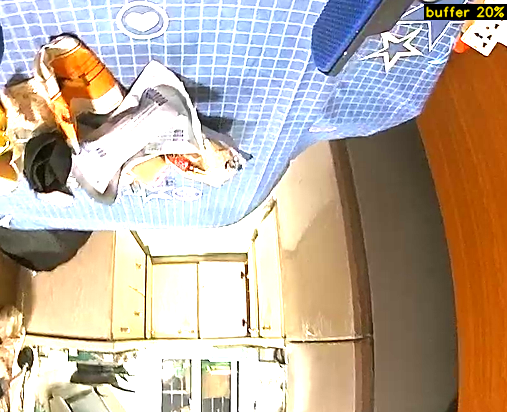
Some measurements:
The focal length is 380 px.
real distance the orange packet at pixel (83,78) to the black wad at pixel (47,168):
8.2 cm.
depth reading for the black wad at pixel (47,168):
28.1 cm.
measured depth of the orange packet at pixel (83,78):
26.8 cm.
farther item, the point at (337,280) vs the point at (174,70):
The point at (337,280).
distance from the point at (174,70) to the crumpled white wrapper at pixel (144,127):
5.4 cm.
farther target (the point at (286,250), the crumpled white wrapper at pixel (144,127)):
The point at (286,250).
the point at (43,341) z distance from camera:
154.6 cm.
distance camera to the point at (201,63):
29.1 cm.
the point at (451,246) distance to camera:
85.3 cm.
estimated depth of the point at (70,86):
26.9 cm.
